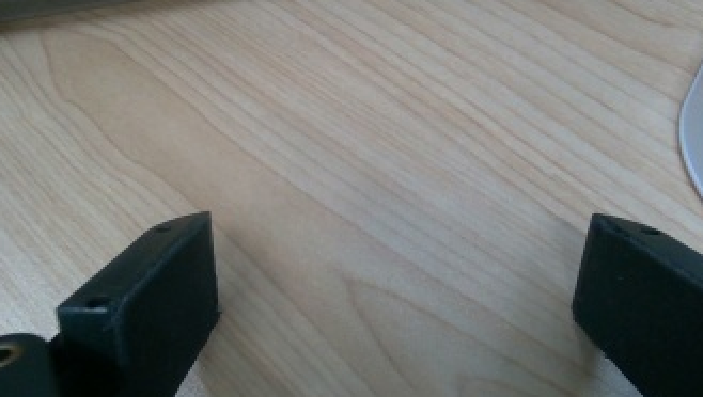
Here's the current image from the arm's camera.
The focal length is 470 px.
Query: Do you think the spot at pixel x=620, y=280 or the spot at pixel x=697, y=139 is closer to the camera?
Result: The spot at pixel x=620, y=280
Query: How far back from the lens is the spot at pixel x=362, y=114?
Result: 0.129m
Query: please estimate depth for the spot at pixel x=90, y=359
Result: 0.060m
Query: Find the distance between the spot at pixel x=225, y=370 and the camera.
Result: 0.094m
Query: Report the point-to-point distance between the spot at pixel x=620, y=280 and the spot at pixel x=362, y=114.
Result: 0.076m
